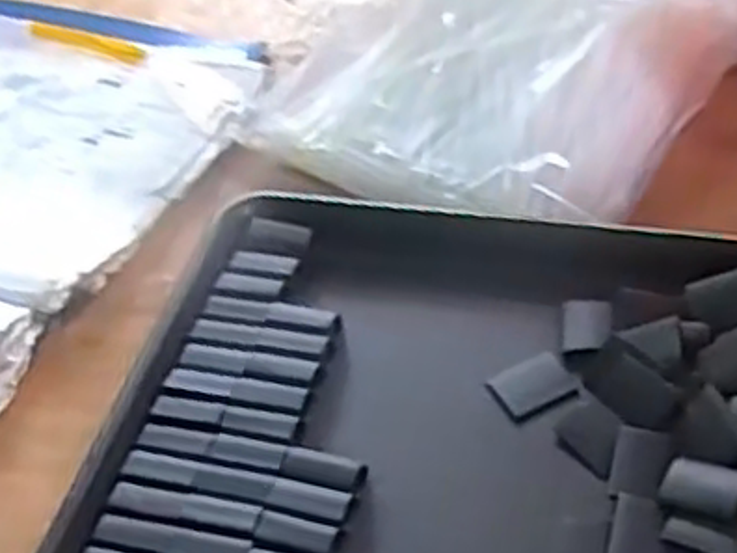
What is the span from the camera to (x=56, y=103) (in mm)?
677

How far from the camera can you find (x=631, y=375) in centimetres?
47.0

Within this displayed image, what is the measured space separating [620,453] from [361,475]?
0.348ft

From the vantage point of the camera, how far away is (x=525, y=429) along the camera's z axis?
1.542 feet

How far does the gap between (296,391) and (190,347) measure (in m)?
0.057

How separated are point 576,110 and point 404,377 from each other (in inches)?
6.62

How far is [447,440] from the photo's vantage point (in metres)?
0.474

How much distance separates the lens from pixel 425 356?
0.507 m

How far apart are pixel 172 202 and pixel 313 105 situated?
92mm

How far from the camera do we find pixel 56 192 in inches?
24.16

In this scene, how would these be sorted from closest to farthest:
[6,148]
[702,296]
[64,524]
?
[64,524], [702,296], [6,148]

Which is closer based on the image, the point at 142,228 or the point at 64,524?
the point at 64,524

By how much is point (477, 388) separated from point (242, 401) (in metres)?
0.102

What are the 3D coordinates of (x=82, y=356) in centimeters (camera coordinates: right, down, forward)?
(-13.3, 3.8, 53.6)

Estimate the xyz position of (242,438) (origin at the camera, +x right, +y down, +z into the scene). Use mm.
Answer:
(-52, 68, 472)

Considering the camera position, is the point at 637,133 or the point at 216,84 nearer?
the point at 637,133

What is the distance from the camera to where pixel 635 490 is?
43.4cm

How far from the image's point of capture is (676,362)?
463 mm

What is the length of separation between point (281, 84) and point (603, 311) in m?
0.238

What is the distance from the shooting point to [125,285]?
562 mm

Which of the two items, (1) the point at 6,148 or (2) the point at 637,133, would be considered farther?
(1) the point at 6,148

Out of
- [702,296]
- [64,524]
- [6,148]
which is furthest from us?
[6,148]

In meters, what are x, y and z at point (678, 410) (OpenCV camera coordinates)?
(0.127, 0.055, 0.451)
